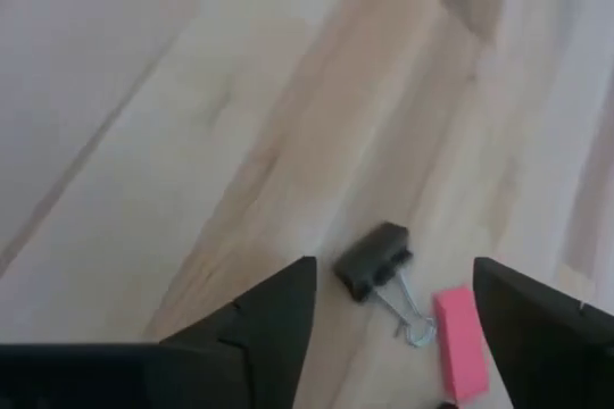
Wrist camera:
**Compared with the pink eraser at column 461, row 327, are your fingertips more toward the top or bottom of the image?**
Top

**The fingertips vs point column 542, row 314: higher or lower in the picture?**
Higher

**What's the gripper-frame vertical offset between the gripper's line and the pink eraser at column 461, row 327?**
Down by 6.2 centimeters

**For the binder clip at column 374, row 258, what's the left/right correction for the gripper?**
Left by 0.5 centimeters

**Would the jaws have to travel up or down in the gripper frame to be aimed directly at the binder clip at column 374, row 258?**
Down

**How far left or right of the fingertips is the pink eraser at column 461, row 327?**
Right by 3.8 centimeters

